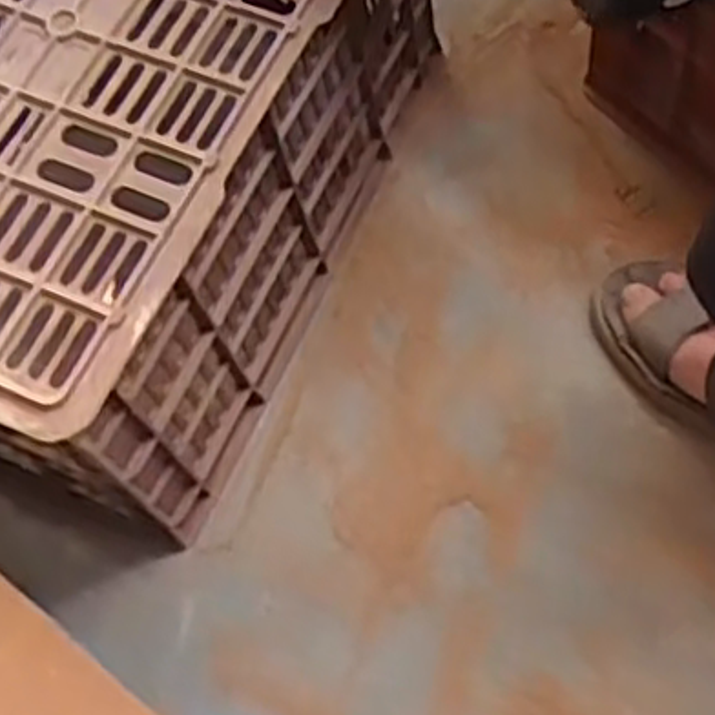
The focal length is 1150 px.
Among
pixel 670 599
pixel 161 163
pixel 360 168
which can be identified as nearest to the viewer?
pixel 161 163

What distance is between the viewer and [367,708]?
0.762 metres

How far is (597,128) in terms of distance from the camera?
0.886 m

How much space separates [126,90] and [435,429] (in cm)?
32.4

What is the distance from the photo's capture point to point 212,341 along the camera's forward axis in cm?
75.5

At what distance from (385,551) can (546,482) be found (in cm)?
11.9

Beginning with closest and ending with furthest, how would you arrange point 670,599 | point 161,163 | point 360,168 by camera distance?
1. point 161,163
2. point 670,599
3. point 360,168

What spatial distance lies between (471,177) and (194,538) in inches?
13.16

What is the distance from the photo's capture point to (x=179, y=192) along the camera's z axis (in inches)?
25.30

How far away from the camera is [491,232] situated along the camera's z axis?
2.872 ft

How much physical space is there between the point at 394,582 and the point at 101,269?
301 mm

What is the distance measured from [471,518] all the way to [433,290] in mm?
174

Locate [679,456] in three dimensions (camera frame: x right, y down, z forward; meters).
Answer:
(0.220, 0.068, 0.789)

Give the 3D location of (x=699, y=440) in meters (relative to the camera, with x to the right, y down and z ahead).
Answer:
(0.234, 0.057, 0.786)

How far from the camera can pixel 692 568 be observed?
2.555 feet

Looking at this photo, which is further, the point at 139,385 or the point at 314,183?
the point at 314,183

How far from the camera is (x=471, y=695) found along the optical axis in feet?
2.506

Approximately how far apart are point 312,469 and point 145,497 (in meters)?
0.135

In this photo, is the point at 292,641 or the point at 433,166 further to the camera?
the point at 433,166

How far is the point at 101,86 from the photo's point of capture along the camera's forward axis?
26.51 inches

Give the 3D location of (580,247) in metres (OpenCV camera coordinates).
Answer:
(0.170, -0.083, 0.864)

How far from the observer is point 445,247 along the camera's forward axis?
0.875 metres
